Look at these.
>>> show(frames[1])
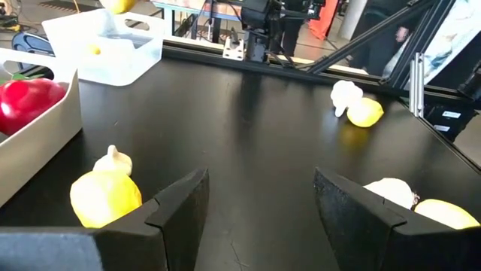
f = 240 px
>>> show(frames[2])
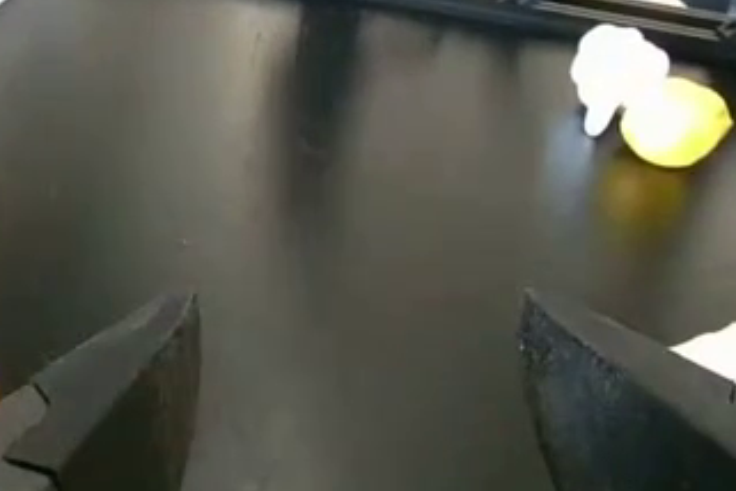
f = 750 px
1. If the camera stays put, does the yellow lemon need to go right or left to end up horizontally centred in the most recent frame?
left
